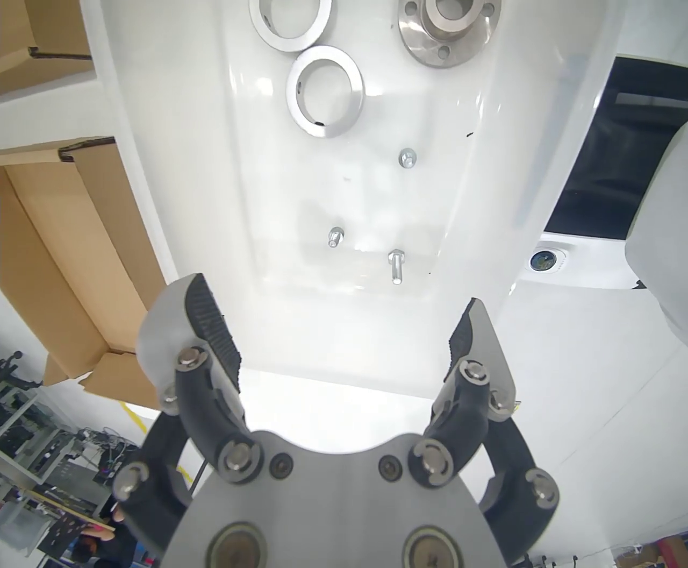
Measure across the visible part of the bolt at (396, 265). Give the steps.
True size ≈ 3.2 cm
Endpoints: (396, 249), (396, 284)
Size in the image = 284 - 249 = 35 px
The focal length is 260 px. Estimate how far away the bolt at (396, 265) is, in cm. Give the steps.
Depth = focal length × true size / size in the image = 260 × 3.2 / 35 = 23.8 cm
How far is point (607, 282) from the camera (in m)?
0.555
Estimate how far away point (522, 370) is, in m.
1.194
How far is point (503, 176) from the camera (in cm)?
17.9
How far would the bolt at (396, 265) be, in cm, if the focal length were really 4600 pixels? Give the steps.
Depth = focal length × true size / size in the image = 4600 × 3.2 / 35 = 420.6 cm
